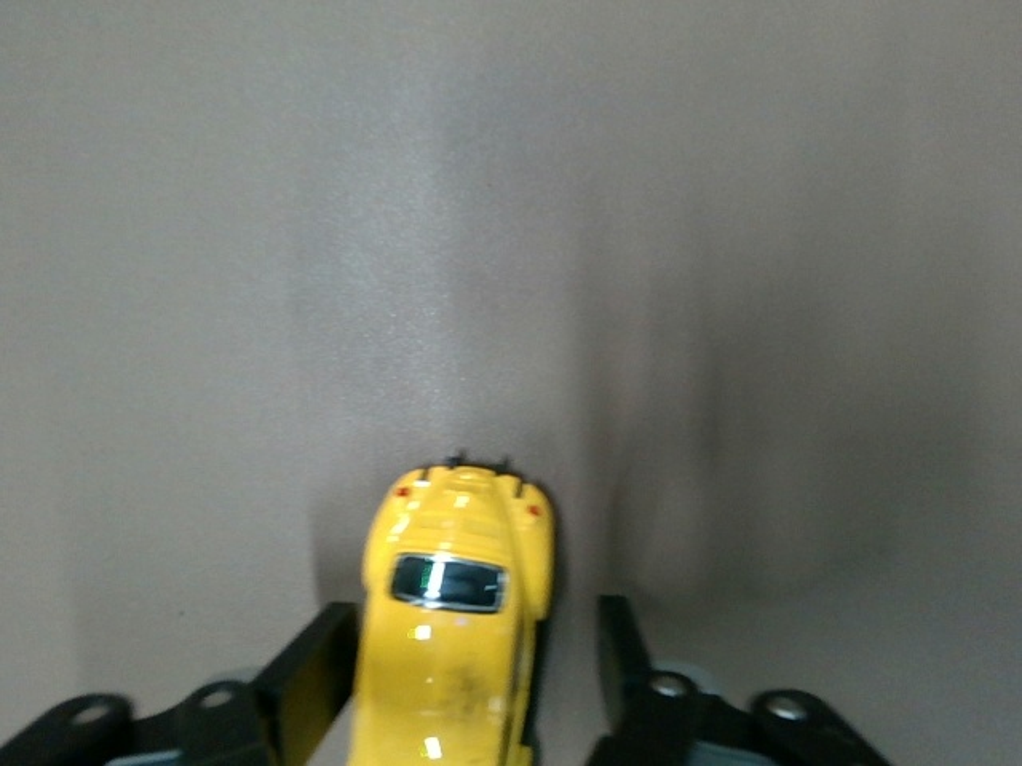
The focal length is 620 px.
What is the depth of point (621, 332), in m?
0.158
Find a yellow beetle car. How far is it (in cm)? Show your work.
Pixel: (459, 546)
Edge pixels: (364, 610), (535, 622)
Span in the image = sqrt((535 - 364)^2 + (622 - 610)^2) = 171 px
Real span: about 3.8 cm
Distance = focal length * real span / span in the image = 620 * 3.8 / 171 = 13.8 cm
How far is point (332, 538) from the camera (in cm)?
16.9
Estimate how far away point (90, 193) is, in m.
0.163
